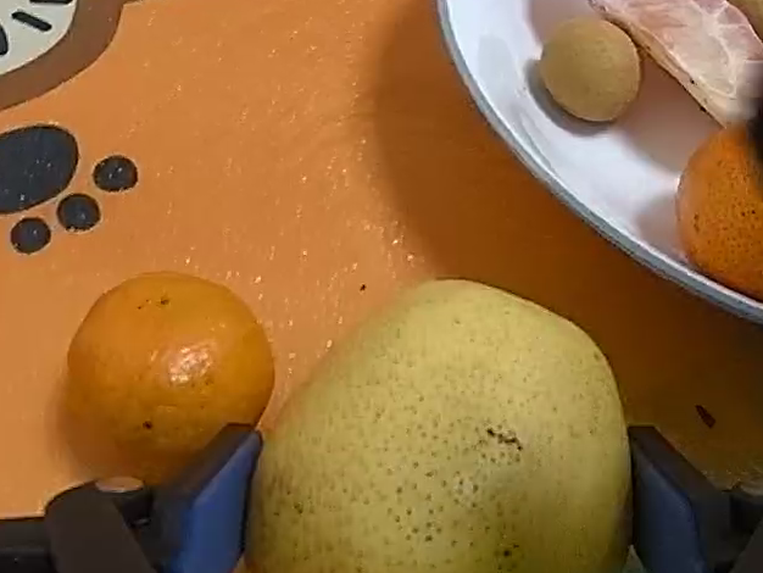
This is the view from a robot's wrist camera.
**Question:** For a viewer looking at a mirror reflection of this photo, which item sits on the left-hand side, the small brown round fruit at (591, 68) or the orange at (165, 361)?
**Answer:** The small brown round fruit.

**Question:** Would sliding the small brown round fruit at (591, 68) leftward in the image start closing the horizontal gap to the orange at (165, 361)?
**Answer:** Yes.

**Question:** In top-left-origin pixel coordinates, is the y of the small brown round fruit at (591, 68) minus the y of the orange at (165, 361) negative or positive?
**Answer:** Negative.

